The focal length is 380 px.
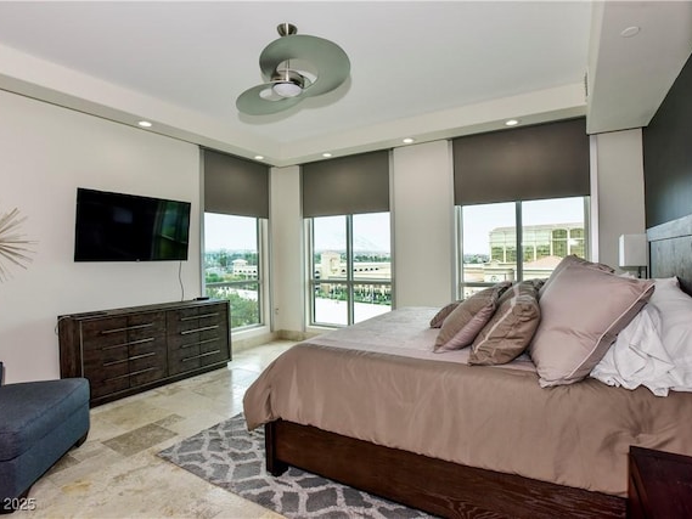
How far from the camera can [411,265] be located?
4.87 meters

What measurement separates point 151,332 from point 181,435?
4.53 ft

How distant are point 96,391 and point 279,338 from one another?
2.87 m

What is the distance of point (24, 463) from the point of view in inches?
80.2

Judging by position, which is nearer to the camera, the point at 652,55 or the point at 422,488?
the point at 422,488

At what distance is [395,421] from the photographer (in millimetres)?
1843

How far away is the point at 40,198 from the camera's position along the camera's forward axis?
3.45 m

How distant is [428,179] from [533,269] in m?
1.64

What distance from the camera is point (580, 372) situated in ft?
5.09

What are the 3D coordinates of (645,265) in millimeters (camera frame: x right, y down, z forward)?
(2396, 48, 2943)

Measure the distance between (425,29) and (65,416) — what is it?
139 inches

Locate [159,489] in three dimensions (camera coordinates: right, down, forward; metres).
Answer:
(-1.07, 1.32, 2.19)

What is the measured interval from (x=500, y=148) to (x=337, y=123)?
195 centimetres

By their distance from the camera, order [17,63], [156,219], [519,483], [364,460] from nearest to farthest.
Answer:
[519,483] < [364,460] < [17,63] < [156,219]

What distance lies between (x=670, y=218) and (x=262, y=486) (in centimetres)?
335

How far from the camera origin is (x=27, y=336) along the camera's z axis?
11.0 feet

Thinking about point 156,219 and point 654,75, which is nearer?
point 654,75

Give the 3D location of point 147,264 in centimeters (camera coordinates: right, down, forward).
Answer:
(-220, 5, 425)

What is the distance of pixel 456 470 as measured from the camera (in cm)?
174

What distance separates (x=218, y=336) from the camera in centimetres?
450

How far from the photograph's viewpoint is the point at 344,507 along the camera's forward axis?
78.4 inches

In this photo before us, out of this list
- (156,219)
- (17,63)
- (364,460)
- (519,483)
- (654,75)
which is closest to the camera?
(519,483)

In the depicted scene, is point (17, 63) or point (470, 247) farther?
point (470, 247)
